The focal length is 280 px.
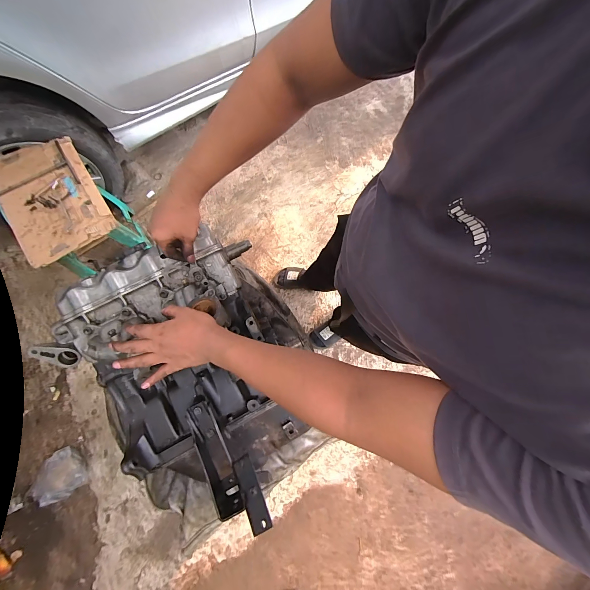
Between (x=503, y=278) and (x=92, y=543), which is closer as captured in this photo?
(x=503, y=278)

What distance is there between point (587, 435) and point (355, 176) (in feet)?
5.04

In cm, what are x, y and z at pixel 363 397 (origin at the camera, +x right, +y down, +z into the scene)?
(6.9, 10.3, 28.3)

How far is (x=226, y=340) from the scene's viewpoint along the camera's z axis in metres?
0.39

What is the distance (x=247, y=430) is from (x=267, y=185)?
127.1 cm

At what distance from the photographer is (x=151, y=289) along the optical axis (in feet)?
1.75

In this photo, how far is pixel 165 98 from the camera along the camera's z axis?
42.31 inches

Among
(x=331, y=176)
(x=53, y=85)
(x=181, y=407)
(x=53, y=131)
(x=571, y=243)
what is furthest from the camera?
(x=331, y=176)

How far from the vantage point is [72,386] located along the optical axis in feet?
3.98

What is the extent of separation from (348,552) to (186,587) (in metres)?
0.61

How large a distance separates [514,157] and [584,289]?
0.07 m

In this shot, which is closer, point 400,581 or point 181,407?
point 181,407

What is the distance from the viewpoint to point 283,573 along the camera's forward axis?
1070mm

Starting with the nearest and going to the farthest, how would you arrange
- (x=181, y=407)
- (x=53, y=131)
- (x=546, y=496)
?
1. (x=546, y=496)
2. (x=181, y=407)
3. (x=53, y=131)

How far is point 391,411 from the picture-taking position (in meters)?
0.26

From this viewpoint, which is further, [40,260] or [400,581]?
[400,581]

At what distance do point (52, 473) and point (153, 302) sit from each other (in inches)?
41.40

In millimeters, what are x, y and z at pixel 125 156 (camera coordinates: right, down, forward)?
(-846, -691, 1407)

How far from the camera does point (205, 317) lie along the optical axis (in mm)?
429

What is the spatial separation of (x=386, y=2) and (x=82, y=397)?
153.8cm

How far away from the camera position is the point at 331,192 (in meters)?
1.48

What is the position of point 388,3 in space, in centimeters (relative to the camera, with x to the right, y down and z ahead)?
(6.8, -21.3, 20.5)

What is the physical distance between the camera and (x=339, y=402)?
0.29m
